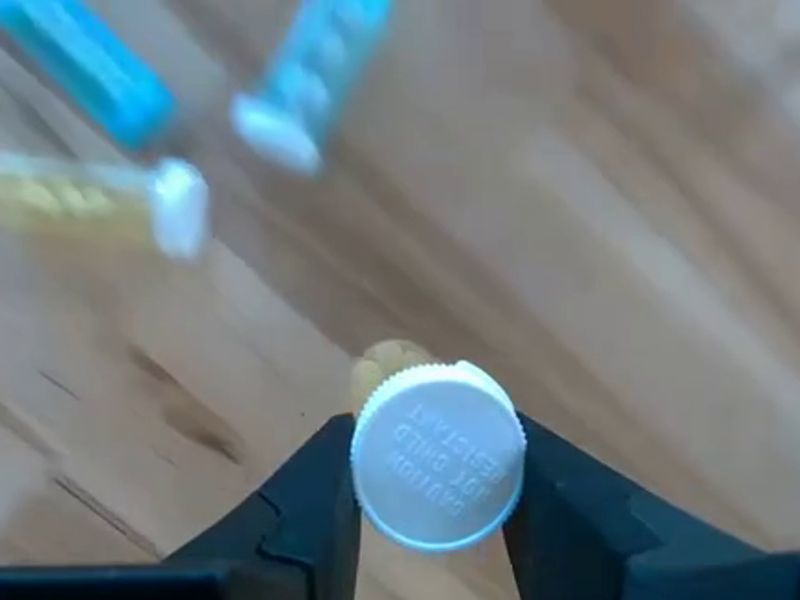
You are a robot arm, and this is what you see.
[request] Would getting the light blue bottle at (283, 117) to the white cap at (440, 435) involve moving it closer to the camera or farther from the camera?
A. farther B. closer
[reply] B
[request] Is the white cap at (440, 435) less than 1 cm in width?
A. Yes B. No
[reply] B
[request] Which way along the image's horizontal axis does the light blue bottle need to go to meet the white cap at (440, 435)? Choose left or right.
A. left B. right
[reply] B
[request] To get the white cap at (440, 435) onto the light blue bottle, is the required image direction down or up?
A. up B. down
[reply] A
